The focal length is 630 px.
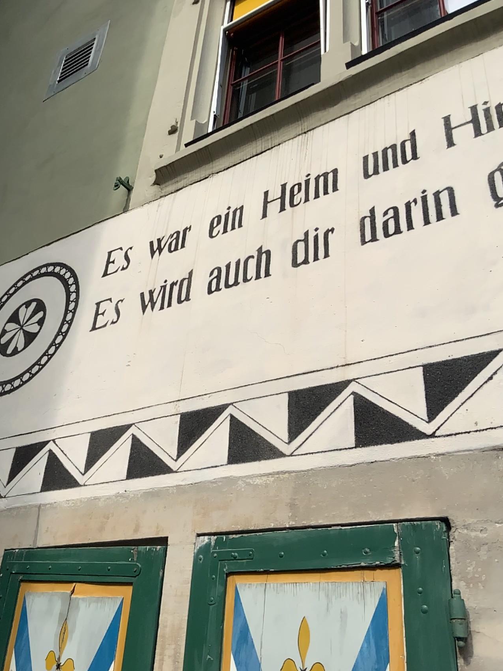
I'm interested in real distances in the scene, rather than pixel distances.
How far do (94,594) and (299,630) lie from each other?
0.71 m

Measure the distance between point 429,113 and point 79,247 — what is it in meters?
1.64

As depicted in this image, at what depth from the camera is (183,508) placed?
6.20 ft

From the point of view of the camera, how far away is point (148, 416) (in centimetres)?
214

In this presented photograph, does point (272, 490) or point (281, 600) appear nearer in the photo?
point (281, 600)

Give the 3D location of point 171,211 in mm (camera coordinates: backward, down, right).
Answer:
(-2637, -516, -332)

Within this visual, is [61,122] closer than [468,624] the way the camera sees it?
No

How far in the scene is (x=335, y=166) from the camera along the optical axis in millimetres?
2214

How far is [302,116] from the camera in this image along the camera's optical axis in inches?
95.6

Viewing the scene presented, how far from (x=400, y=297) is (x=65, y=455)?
1307 millimetres

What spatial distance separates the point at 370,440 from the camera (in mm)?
1674

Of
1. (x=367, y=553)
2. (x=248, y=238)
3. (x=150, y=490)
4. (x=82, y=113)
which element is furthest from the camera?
(x=82, y=113)

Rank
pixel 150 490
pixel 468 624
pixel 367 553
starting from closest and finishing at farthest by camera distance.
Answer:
pixel 468 624 → pixel 367 553 → pixel 150 490

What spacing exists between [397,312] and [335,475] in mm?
491

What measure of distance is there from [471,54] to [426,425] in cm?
128

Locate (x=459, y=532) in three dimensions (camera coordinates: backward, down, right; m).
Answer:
(-1.45, 0.45, 0.47)

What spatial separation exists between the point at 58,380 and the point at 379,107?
158 centimetres

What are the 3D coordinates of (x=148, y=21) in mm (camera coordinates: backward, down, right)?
(-3636, -1799, -594)

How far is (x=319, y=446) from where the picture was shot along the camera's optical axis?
1743 millimetres

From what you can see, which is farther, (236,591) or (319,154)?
(319,154)

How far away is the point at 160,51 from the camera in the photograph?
3321 millimetres

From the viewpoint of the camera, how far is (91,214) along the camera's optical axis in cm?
300

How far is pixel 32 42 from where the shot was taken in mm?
4673
